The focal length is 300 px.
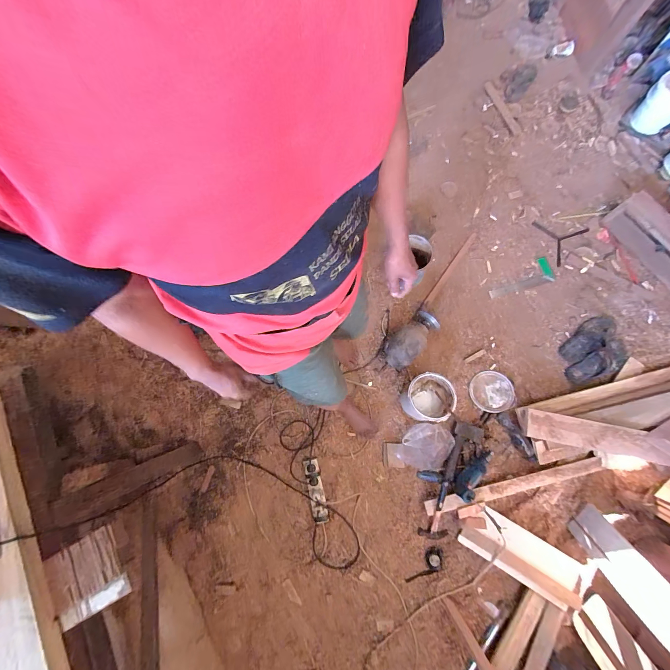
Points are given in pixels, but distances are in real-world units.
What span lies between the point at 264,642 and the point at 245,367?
4.708ft

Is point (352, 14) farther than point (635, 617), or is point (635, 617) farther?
point (635, 617)

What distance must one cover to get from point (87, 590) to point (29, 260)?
0.710 m

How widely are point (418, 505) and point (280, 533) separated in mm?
612

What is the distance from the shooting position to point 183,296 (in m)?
0.321

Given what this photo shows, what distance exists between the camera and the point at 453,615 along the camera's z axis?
3.835ft

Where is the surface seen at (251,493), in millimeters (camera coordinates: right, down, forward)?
(-370, 706, 1352)

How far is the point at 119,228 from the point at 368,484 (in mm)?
1358

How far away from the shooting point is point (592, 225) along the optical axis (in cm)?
161.3

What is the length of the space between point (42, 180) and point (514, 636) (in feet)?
5.942

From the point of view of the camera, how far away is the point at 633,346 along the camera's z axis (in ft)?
4.729

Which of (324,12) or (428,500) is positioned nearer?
(324,12)

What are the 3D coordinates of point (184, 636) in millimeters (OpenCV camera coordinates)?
(-556, 1115, 1120)

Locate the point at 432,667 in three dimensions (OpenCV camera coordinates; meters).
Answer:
(0.378, 1.284, 1.170)

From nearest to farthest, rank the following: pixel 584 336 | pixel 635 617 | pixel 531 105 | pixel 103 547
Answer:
pixel 103 547, pixel 635 617, pixel 584 336, pixel 531 105

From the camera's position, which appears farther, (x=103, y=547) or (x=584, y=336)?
(x=584, y=336)

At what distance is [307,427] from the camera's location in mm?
1365

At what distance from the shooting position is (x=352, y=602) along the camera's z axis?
1242mm

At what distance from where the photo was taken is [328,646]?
4.040 ft

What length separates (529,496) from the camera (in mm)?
1281

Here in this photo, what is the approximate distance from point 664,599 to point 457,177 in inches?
76.13

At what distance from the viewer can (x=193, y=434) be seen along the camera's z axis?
53.61 inches

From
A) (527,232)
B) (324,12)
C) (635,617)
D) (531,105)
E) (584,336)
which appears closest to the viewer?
(324,12)
